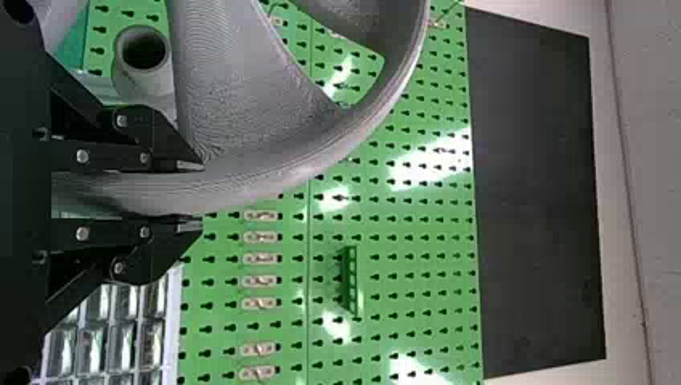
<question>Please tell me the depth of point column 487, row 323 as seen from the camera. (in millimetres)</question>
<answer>1079</answer>
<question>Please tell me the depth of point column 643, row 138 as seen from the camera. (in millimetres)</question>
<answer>1377</answer>
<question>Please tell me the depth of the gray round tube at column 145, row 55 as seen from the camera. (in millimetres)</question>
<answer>271</answer>
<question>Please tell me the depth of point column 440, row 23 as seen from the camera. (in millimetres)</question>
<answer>1062</answer>
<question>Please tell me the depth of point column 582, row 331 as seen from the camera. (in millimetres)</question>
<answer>1207</answer>
